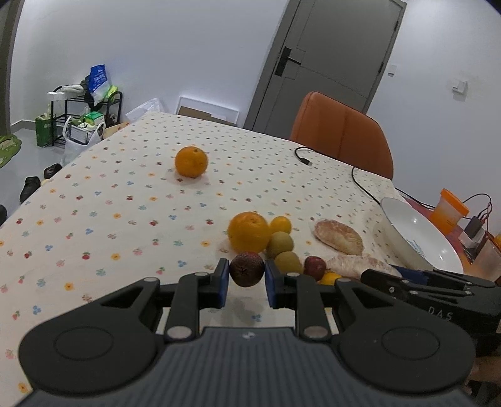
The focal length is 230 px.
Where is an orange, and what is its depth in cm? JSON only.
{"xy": [190, 161], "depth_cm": 27.4}
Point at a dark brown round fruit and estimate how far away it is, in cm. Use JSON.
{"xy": [247, 266], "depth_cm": 14.3}
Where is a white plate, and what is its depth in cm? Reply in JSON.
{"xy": [420, 245], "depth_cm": 34.6}
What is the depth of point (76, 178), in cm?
21.1
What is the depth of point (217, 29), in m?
1.255
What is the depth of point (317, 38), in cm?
129.3
